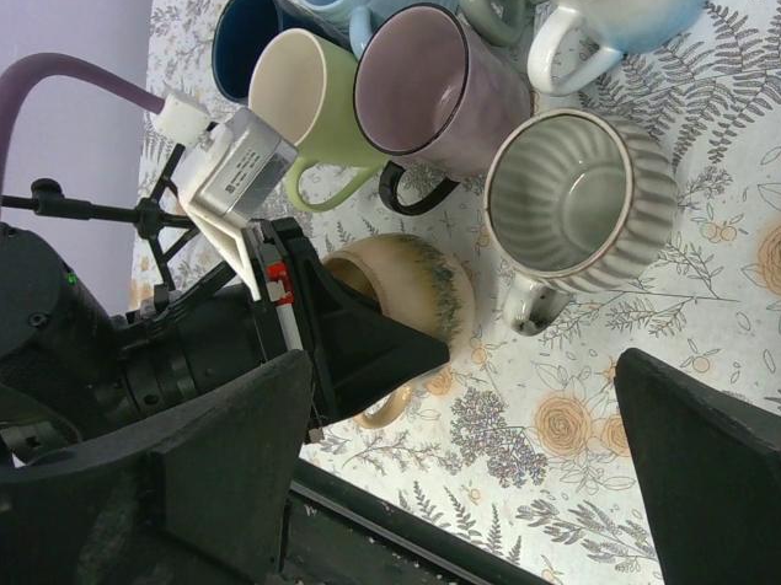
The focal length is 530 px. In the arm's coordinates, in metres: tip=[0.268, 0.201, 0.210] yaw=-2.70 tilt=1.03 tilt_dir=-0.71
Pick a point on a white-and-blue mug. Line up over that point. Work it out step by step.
White-and-blue mug: pixel (629, 22)
Where the gripper would land: (660, 332)
Error right in the picture ≈ 0.002 m
Error up in the picture ≈ 0.165 m
Picture right, in the arm's axes = (cos(yaw), sin(yaw)) = (cos(-2.70), sin(-2.70)) = (-0.904, -0.427)
Picture up, in the arm's axes = (-sin(yaw), cos(yaw)) = (0.427, -0.904)
Move = error right · picture right + error up · picture up = 0.002 · (-0.904, -0.427) + 0.165 · (0.427, -0.904) = (0.069, -0.150) m
Target = tip + move = (0.268, 0.201) + (0.069, -0.150) = (0.337, 0.051) m
Length of the move = √(0.069² + (-0.150)²) = 0.165 m
Lined up before moving (within 0.02 m)? 0.165 ≥ 0.02, so no
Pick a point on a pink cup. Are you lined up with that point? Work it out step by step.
Pink cup: pixel (440, 96)
Where the gripper would land: (660, 332)
Error right in the picture ≈ -0.154 m
Error up in the picture ≈ 0.176 m
Picture right, in the arm's axes = (cos(yaw), sin(yaw)) = (cos(-2.70), sin(-2.70)) = (-0.904, -0.427)
Picture up, in the arm's axes = (-sin(yaw), cos(yaw)) = (0.427, -0.904)
Move = error right · picture right + error up · picture up = -0.154 · (-0.904, -0.427) + 0.176 · (0.427, -0.904) = (0.214, -0.093) m
Target = tip + move = (0.268, 0.201) + (0.214, -0.093) = (0.482, 0.108) m
Length of the move = √(0.214² + (-0.093)²) = 0.233 m
Lined up (within 0.02 m)? 0.233 ≥ 0.02, so no
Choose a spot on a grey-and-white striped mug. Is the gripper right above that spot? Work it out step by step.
Grey-and-white striped mug: pixel (582, 191)
Where the gripper would land: (660, 332)
Error right in the picture ≈ -0.045 m
Error up in the picture ≈ 0.090 m
Picture right, in the arm's axes = (cos(yaw), sin(yaw)) = (cos(-2.70), sin(-2.70)) = (-0.904, -0.427)
Picture up, in the arm's axes = (-sin(yaw), cos(yaw)) = (0.427, -0.904)
Move = error right · picture right + error up · picture up = -0.045 · (-0.904, -0.427) + 0.090 · (0.427, -0.904) = (0.079, -0.062) m
Target = tip + move = (0.268, 0.201) + (0.079, -0.062) = (0.347, 0.139) m
Length of the move = √(0.079² + (-0.062)²) = 0.100 m
Lined up (within 0.02 m)? 0.100 ≥ 0.02, so no
